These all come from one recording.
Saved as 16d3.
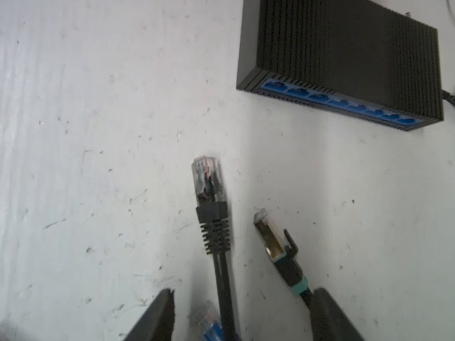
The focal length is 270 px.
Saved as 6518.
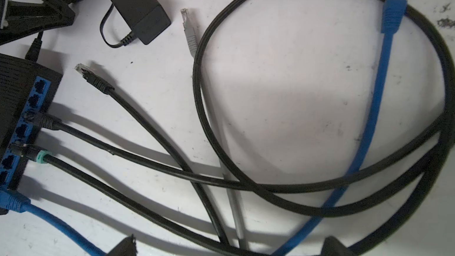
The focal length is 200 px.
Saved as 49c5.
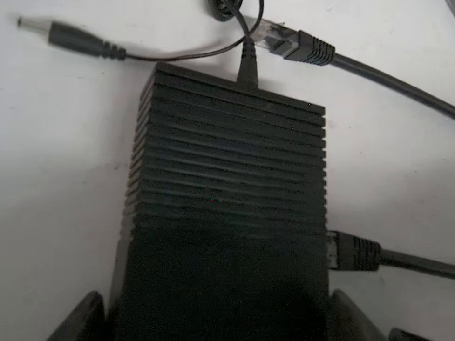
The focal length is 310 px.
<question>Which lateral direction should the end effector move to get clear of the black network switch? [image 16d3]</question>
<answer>left</answer>
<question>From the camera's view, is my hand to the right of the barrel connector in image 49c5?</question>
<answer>Yes.</answer>
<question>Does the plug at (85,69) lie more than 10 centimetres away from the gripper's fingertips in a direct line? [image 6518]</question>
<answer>Yes.</answer>
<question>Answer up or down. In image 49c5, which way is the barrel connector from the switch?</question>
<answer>up</answer>
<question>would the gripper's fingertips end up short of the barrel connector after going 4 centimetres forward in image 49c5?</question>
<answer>Yes.</answer>
